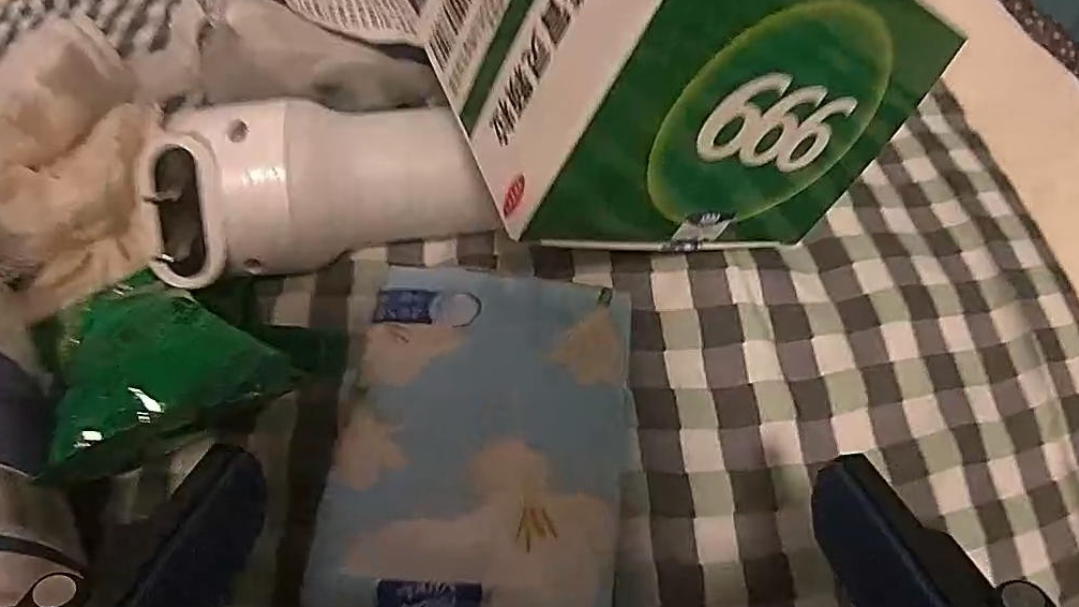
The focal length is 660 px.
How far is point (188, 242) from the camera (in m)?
0.137
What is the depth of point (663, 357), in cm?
15.3
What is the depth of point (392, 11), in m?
0.194
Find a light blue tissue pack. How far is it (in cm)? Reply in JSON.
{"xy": [467, 522], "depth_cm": 10.5}
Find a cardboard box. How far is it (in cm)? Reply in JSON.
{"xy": [663, 57], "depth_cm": 10.2}
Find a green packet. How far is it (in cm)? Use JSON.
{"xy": [152, 363], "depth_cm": 11.4}
